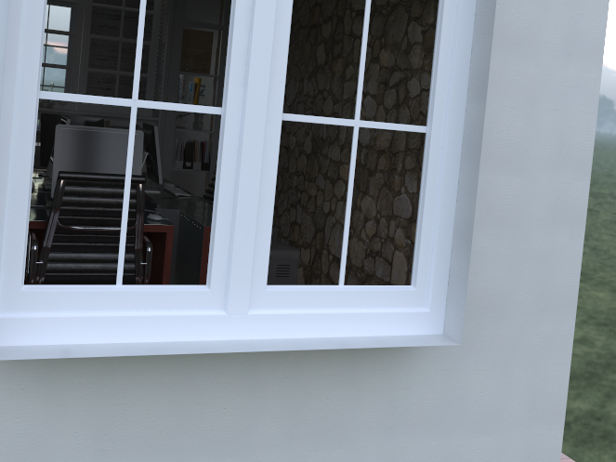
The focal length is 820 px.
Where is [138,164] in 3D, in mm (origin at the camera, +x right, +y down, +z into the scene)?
(-977, -390, 4817)

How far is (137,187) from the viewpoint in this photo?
420 cm

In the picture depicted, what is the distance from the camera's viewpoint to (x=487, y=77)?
107 inches

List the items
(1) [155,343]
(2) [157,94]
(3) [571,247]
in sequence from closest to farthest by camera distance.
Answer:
(1) [155,343], (3) [571,247], (2) [157,94]

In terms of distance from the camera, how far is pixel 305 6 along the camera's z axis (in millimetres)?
6341

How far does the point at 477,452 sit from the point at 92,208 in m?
2.18

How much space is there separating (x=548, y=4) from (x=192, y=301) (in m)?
1.73

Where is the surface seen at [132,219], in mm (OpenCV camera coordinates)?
(-892, -61, 4271)

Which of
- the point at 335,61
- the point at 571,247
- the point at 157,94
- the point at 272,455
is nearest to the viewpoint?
the point at 272,455

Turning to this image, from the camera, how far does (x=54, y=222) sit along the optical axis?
13.5ft

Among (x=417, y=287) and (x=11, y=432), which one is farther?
(x=417, y=287)

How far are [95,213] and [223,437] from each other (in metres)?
1.71

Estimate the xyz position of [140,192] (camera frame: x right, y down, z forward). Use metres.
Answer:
(-0.84, -0.20, 4.21)

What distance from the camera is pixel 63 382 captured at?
105 inches

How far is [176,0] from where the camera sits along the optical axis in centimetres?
793

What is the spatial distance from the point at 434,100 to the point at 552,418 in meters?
1.44

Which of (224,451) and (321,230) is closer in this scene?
(224,451)

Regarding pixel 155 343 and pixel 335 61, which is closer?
pixel 155 343

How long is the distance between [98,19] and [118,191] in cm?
443

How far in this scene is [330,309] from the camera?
2.80 m

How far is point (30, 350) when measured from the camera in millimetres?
2418

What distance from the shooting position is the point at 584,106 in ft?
10.5

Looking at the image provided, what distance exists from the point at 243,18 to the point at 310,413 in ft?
4.56
